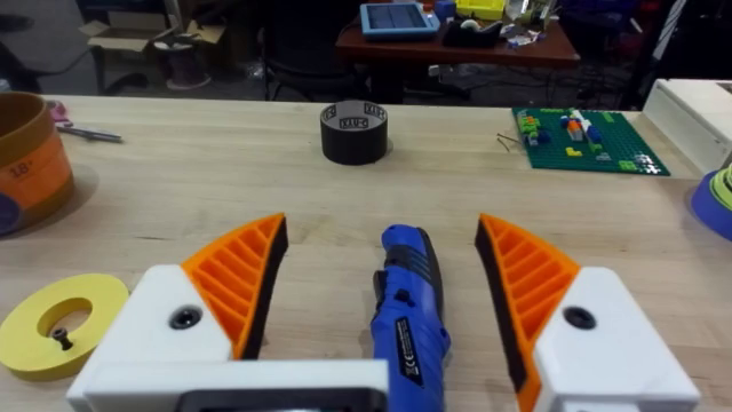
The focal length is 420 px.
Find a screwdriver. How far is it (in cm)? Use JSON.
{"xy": [407, 323], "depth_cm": 28.6}
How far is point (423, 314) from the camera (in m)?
0.296
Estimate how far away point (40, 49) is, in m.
2.881
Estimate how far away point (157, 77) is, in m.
2.987
